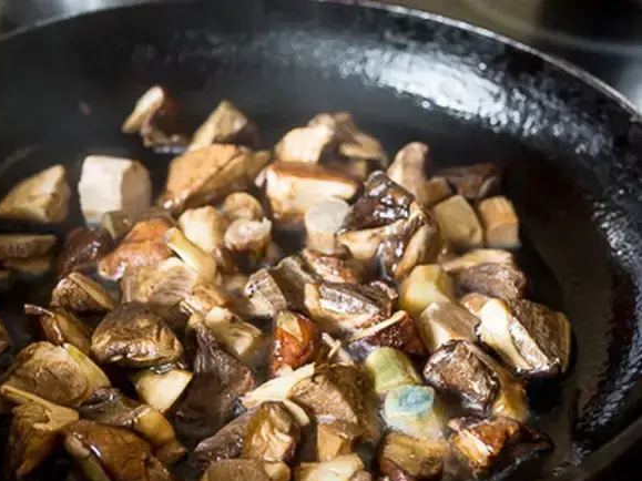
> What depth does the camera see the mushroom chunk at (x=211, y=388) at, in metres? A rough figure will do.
~0.49 metres.
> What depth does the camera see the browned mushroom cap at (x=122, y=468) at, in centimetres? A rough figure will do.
~45 centimetres.
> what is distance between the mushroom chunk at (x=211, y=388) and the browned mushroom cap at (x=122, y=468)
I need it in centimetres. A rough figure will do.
~6 centimetres.
